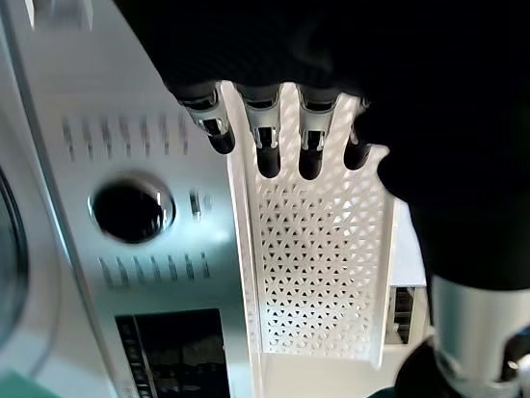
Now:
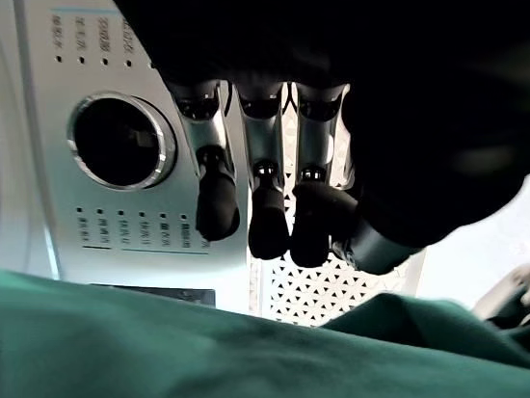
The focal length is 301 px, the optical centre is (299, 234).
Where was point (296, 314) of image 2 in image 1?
[291, 316]
